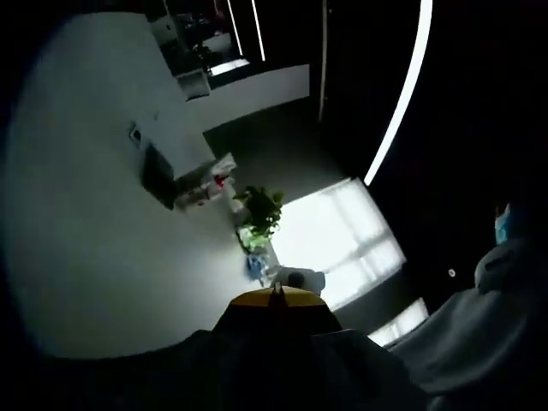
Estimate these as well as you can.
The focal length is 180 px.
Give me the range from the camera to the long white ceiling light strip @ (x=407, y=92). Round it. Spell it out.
One hundred eleven centimetres.
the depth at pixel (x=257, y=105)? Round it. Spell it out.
Two hundred eighty centimetres.
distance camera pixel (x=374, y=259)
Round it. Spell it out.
Two hundred forty-three centimetres.
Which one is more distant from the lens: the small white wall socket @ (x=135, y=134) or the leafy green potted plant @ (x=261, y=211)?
The leafy green potted plant.
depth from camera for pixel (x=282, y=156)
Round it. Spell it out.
Three hundred twenty centimetres.
